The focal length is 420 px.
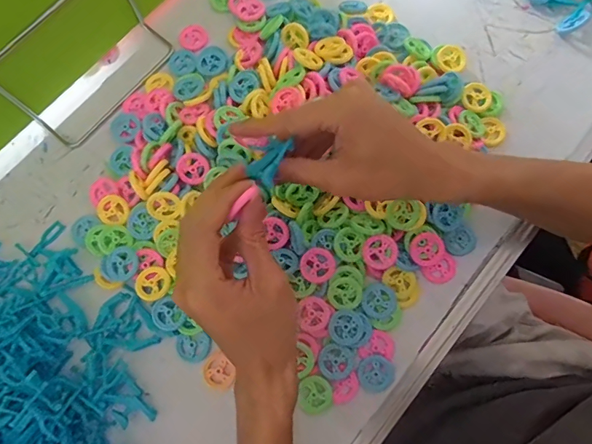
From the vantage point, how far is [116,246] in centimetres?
37.6

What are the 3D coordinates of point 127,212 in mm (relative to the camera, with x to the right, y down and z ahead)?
(-156, -9, 388)

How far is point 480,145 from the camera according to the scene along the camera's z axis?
0.390 metres

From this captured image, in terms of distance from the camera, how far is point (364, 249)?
0.364 m

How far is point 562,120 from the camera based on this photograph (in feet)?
1.388

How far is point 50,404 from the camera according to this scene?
1.050 feet

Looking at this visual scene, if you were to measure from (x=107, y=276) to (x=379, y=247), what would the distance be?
0.239 m

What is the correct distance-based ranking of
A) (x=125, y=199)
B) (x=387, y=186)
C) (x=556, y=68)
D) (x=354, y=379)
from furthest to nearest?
(x=556, y=68), (x=125, y=199), (x=354, y=379), (x=387, y=186)

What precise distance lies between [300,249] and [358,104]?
0.143 metres

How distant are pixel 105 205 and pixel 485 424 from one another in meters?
0.455

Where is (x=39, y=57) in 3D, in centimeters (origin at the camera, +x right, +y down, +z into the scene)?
(-25.4, -16.3, 41.8)

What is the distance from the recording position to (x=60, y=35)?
0.425 meters

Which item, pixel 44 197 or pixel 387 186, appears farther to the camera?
pixel 44 197

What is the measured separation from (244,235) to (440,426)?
355 mm

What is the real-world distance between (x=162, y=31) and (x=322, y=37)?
17.5 cm

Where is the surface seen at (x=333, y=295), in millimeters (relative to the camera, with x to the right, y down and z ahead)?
(33, 64, 363)

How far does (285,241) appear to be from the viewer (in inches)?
14.65

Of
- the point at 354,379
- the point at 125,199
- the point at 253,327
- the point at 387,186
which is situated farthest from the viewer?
the point at 125,199

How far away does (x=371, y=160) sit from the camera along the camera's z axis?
10.41 inches

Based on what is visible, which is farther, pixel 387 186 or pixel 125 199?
pixel 125 199

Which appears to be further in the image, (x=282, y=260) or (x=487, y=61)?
(x=487, y=61)

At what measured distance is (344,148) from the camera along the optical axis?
0.265 meters

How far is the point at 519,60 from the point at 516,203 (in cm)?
20.1
